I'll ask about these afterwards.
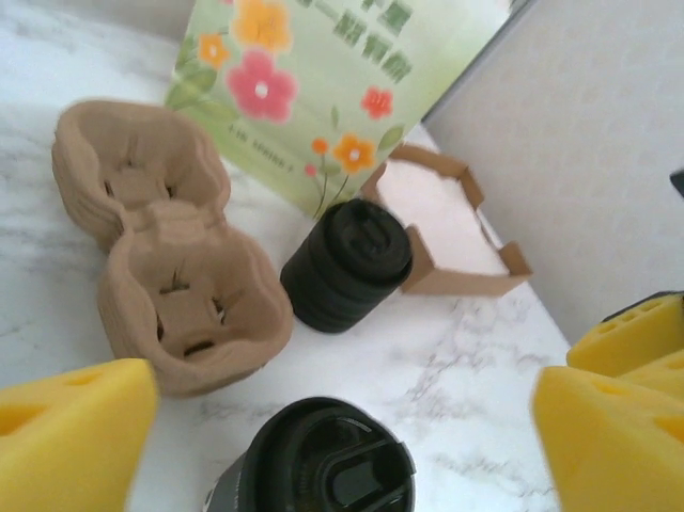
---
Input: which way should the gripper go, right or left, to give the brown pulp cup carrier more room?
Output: Right
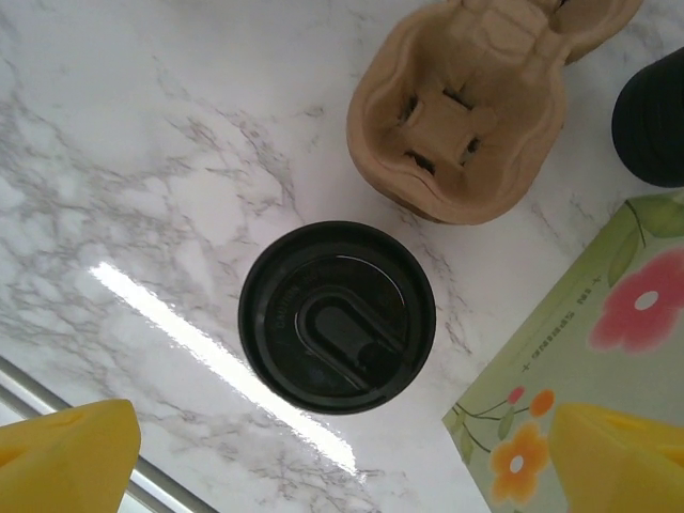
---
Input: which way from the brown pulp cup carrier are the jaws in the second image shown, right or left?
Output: Left
